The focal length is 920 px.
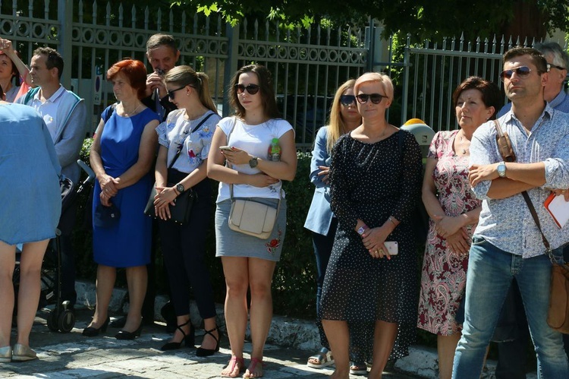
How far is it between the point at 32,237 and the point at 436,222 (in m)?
2.62

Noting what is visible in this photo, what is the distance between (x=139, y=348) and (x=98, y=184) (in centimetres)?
127

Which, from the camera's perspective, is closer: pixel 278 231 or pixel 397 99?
pixel 278 231

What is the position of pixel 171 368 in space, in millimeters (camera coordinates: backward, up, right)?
(-6023, -1170, -736)

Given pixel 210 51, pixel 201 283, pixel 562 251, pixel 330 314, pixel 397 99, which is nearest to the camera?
pixel 562 251

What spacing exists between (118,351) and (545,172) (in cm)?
339

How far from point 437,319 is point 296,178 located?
1.82 m

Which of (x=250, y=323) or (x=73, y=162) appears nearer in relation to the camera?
(x=250, y=323)

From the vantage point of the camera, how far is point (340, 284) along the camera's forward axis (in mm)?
5465

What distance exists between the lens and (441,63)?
12.0m

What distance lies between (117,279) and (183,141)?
2080 millimetres

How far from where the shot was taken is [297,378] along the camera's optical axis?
5.87 metres

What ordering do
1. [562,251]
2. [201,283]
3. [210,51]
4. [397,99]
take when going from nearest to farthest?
[562,251], [201,283], [210,51], [397,99]

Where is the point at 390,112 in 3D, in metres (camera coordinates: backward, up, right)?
(-15.21, 1.26, 1.75)

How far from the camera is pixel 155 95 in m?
7.19

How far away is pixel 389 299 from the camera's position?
544cm

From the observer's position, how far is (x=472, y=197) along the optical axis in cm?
525

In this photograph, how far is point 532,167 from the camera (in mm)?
4469

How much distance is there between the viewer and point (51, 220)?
6094mm

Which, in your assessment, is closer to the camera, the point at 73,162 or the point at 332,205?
the point at 332,205

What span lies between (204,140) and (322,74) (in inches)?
217

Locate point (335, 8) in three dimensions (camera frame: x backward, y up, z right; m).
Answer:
(-9.65, 1.89, 0.54)

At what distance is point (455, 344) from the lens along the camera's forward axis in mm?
5367
